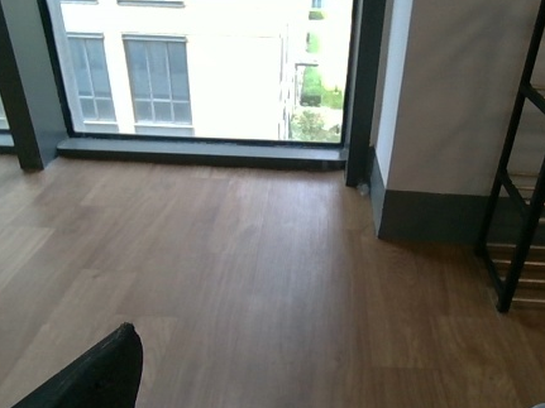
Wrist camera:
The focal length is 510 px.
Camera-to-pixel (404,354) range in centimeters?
74.8
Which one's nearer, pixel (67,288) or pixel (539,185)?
pixel (539,185)
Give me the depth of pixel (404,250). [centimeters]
100.0
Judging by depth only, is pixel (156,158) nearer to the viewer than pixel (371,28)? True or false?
false
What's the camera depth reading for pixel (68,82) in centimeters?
152.3
